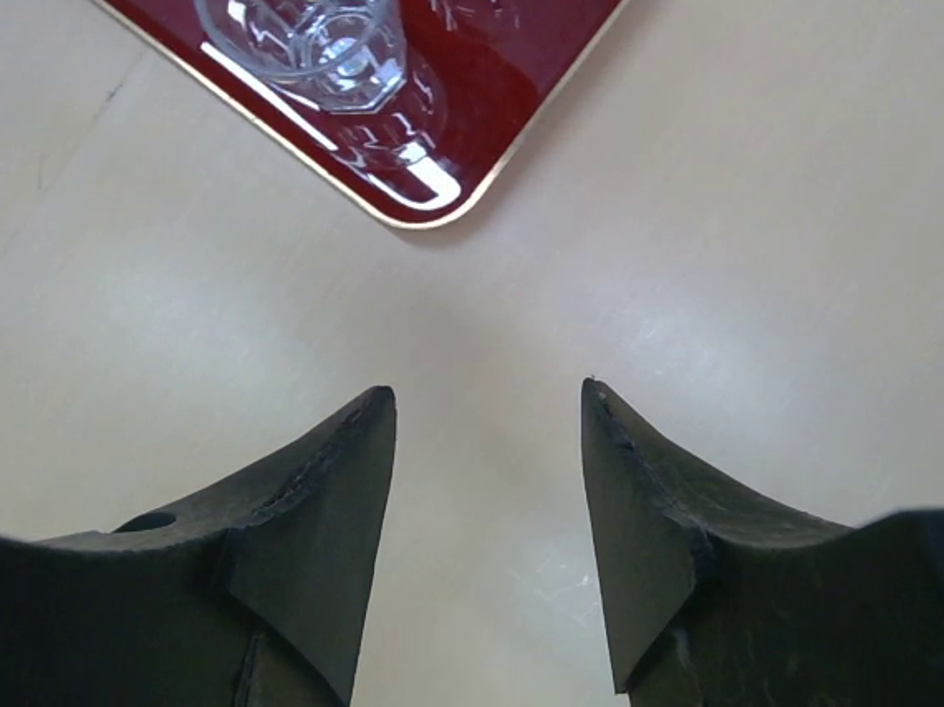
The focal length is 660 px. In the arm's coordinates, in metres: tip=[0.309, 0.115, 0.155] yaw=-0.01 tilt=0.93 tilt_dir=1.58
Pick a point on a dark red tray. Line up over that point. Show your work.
Dark red tray: at (500, 27)
Where the gripper would land: (507, 378)
Error right in the picture ≈ 0.000 m
Error up in the picture ≈ 0.146 m
Picture right, in the arm's axes = (cos(yaw), sin(yaw)) = (cos(-0.01), sin(-0.01)) = (1.000, -0.010)
Picture up, in the arm's axes = (-sin(yaw), cos(yaw)) = (0.010, 1.000)
Move = error right * picture right + error up * picture up = 0.000 * (1.000, -0.010) + 0.146 * (0.010, 1.000) = (0.001, 0.146) m
Goal = tip + move = (0.309, 0.115) + (0.001, 0.146) = (0.310, 0.261) m
Length of the move = sqrt(0.001^2 + 0.146^2) = 0.146 m
Lined up before moving (within 0.02 m)? 0.146 >= 0.02, so no
